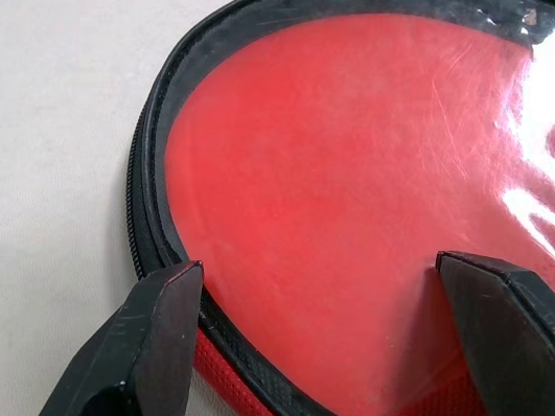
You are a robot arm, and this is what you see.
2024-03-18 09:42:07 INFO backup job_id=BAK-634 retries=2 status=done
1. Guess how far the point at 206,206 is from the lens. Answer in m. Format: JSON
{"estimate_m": 0.116}
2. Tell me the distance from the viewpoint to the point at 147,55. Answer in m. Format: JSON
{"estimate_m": 0.179}
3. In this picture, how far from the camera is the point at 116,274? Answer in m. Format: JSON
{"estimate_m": 0.120}
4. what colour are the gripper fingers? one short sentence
They are black.
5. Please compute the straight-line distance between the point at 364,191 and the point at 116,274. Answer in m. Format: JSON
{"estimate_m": 0.077}
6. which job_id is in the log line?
BAK-634
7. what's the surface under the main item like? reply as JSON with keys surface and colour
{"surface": "plain, smooth-looking, material unclear", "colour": "off-white"}
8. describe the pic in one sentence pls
A close-up of a rounded red item with a shiny clear cover and black zipped edging lies on a pale surface, with two dark gripper fingers at the bottom of the frame.
